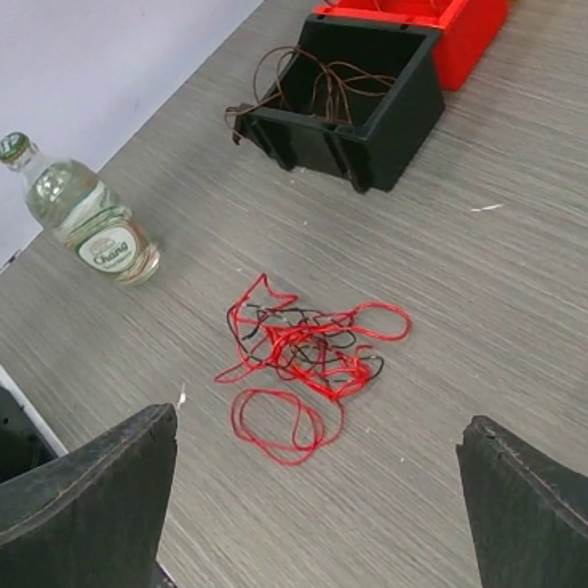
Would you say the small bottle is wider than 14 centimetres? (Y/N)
N.

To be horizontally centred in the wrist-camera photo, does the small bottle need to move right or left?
Right.

